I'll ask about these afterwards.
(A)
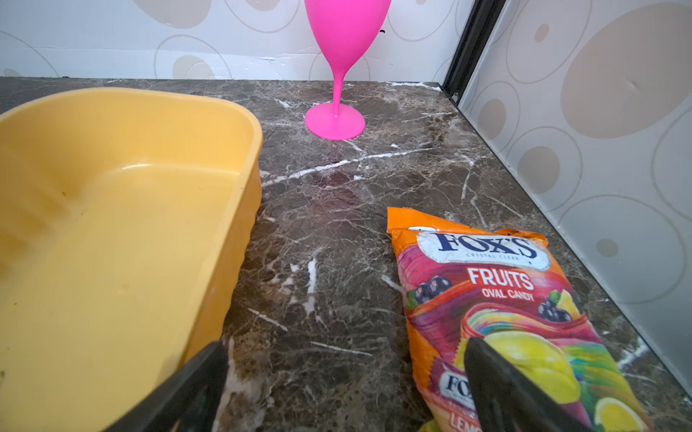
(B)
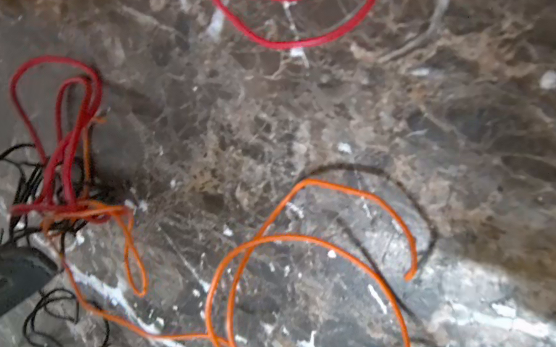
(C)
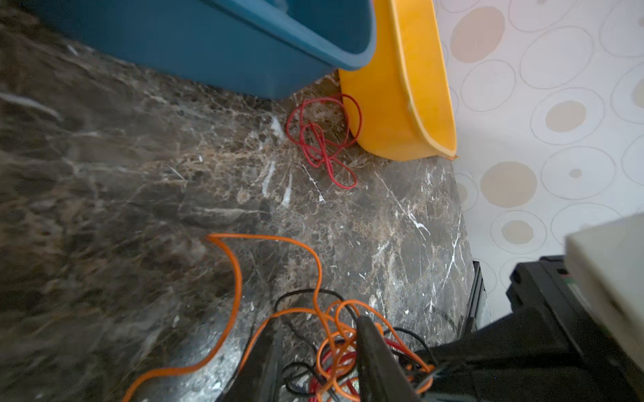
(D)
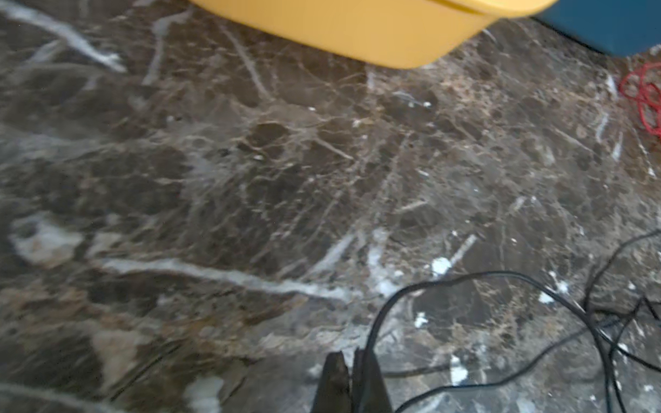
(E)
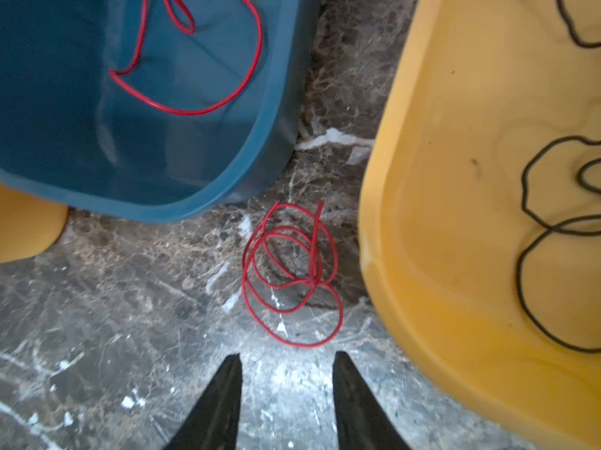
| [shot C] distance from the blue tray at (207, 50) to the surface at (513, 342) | 18 cm |
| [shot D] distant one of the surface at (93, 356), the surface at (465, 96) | the surface at (465, 96) |
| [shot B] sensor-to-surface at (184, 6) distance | 16 cm |
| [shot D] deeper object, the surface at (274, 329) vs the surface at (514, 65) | the surface at (514, 65) |
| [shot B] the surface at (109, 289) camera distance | 26 cm |
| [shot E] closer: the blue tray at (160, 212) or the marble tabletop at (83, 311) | the blue tray |
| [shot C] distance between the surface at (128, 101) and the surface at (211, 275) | 8 cm |
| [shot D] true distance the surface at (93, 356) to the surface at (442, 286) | 12 cm |
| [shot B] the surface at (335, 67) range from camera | 12 cm |
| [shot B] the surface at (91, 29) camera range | 20 cm |
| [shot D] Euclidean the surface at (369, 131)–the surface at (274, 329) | 8 cm |
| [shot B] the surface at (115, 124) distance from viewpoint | 21 cm |
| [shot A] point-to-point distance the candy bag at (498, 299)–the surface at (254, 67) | 42 cm |
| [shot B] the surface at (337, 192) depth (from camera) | 13 cm |
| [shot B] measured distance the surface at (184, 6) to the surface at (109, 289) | 17 cm |
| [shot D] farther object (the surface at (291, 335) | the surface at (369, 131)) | the surface at (369, 131) |
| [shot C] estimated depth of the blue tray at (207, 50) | 9 cm |
